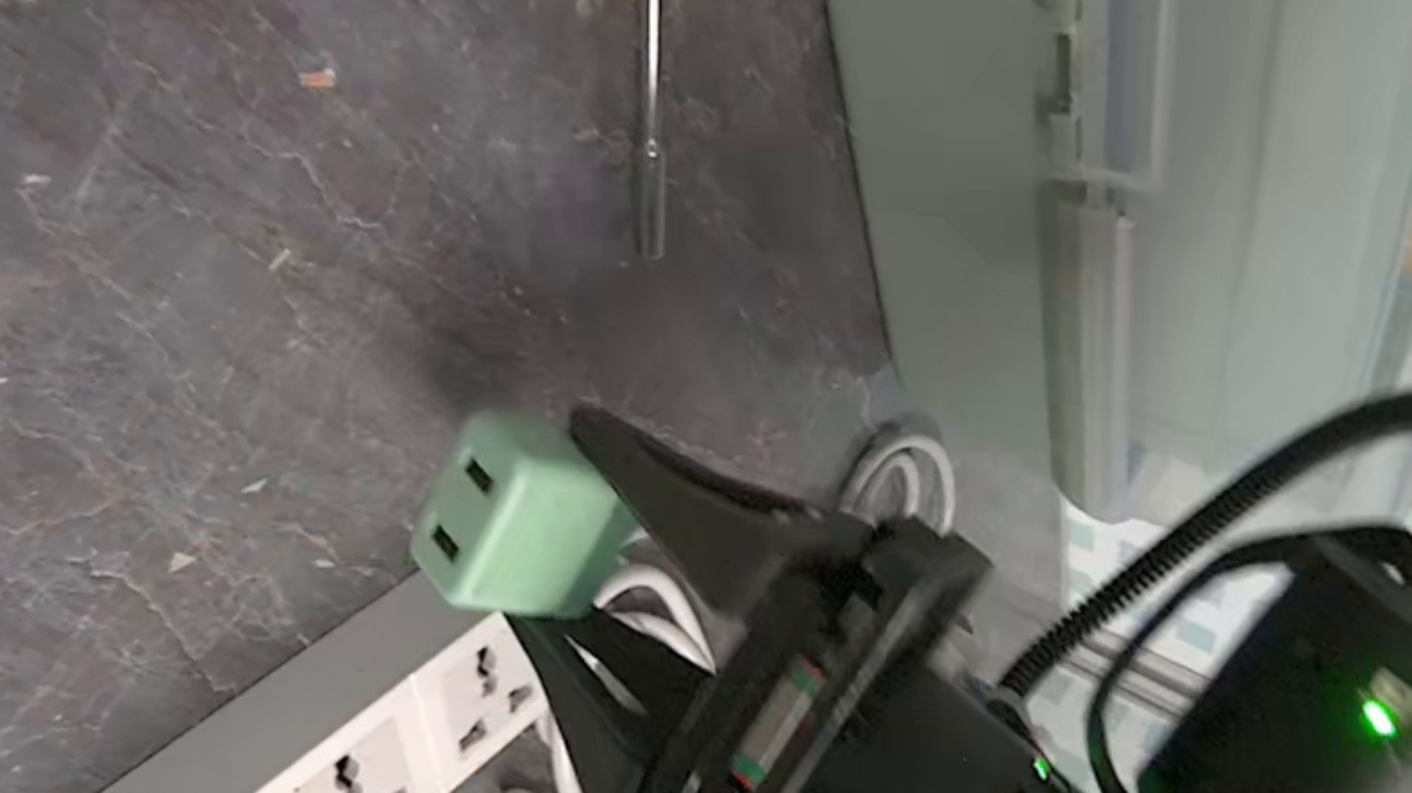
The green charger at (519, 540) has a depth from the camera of 0.287 m.
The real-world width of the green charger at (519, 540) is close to 0.048 m.
